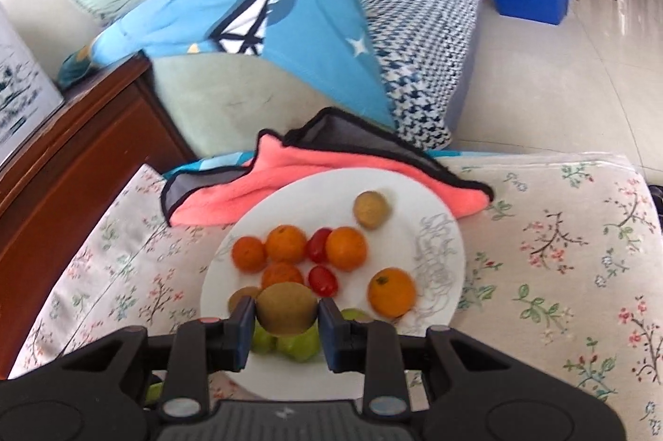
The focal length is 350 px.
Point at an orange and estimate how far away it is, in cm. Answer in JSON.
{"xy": [392, 293], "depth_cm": 20.1}
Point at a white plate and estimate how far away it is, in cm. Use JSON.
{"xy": [420, 238], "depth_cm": 23.8}
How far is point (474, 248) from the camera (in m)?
0.228
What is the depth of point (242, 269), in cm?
28.5
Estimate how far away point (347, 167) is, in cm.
31.0
